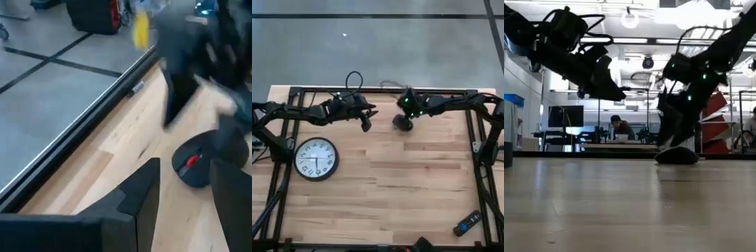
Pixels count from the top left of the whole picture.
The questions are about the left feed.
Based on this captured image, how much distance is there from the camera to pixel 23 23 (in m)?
3.034

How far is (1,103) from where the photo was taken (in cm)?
182.5

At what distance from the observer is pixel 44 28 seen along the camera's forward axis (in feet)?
9.301

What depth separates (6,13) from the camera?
3110 millimetres

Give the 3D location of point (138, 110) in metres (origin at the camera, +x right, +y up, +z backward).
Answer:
(0.021, 0.025, -0.377)

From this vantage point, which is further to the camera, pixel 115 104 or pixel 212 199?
pixel 115 104

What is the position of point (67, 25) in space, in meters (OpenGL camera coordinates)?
(-0.678, 1.194, -2.846)

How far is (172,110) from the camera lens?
0.276 m

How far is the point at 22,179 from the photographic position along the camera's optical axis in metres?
0.286

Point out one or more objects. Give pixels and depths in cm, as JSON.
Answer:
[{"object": "black computer mouse", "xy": [199, 166], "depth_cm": 25.1}]

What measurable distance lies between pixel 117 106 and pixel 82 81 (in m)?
1.590

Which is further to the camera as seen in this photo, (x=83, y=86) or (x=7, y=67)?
(x=7, y=67)

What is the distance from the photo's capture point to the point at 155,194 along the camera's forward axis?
0.273ft

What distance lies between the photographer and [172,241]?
222 mm

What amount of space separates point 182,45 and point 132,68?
27.5 centimetres

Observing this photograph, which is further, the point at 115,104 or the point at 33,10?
the point at 33,10

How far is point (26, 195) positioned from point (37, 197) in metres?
0.012

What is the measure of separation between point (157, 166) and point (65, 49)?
250.1 cm
